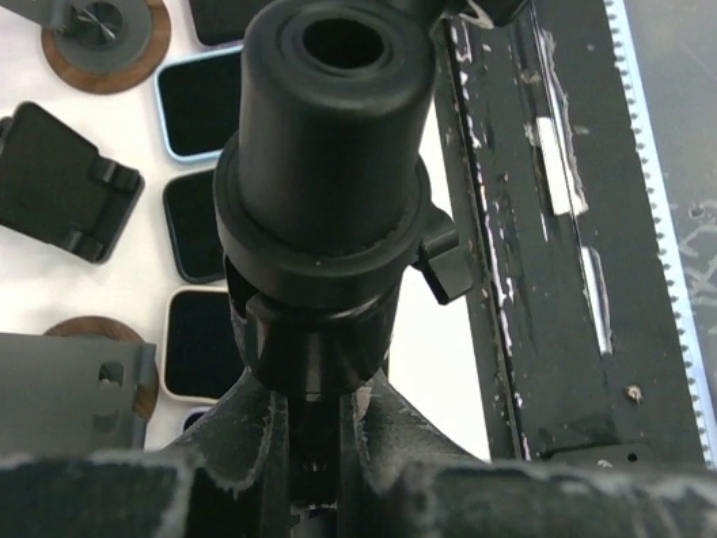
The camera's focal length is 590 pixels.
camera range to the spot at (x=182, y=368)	0.376 m
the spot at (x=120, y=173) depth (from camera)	0.388 m
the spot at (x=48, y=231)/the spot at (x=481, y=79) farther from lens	The spot at (x=481, y=79)
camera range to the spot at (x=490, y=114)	0.420 m
